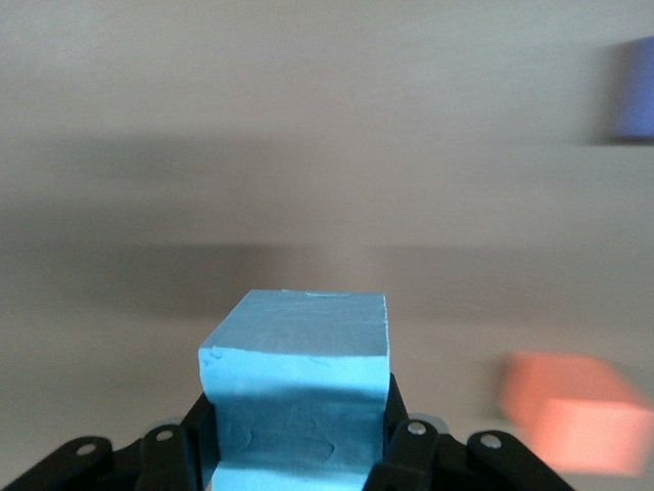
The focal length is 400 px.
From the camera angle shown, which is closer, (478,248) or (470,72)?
(470,72)

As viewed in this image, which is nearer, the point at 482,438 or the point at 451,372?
the point at 482,438

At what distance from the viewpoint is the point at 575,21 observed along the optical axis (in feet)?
0.800

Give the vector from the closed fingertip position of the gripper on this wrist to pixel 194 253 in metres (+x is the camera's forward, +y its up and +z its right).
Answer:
(0.139, 0.055, -0.093)

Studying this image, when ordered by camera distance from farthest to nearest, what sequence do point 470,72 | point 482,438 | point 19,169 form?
point 19,169, point 470,72, point 482,438

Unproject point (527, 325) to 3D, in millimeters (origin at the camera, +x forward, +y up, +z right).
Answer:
(320, -64, 161)

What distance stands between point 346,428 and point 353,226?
0.605 ft

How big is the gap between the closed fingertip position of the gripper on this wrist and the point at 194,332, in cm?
19.3

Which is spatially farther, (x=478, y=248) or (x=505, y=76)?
(x=478, y=248)

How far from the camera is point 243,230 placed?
297 mm

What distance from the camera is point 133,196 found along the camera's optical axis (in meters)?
0.289

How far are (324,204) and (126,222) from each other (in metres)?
0.150

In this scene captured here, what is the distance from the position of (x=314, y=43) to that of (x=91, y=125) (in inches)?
6.42

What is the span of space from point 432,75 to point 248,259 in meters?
0.184

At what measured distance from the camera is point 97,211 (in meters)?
0.293

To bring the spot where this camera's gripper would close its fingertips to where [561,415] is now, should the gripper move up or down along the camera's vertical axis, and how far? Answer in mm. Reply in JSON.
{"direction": "down", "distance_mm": 61}

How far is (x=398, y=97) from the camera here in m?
0.262

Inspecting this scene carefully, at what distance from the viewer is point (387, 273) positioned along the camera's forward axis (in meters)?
0.306

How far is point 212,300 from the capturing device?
317mm

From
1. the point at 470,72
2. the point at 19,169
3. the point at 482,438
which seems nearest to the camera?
the point at 482,438

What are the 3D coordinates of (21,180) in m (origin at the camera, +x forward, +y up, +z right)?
(0.285, 0.048, -0.224)

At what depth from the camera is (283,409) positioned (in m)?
0.125

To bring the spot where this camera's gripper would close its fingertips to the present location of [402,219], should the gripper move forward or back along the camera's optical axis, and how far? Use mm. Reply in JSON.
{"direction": "forward", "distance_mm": 127}

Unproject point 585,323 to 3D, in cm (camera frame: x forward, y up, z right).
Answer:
(31.8, -6.2, 20.8)

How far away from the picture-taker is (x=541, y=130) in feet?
0.876

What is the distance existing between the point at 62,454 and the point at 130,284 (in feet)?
0.755
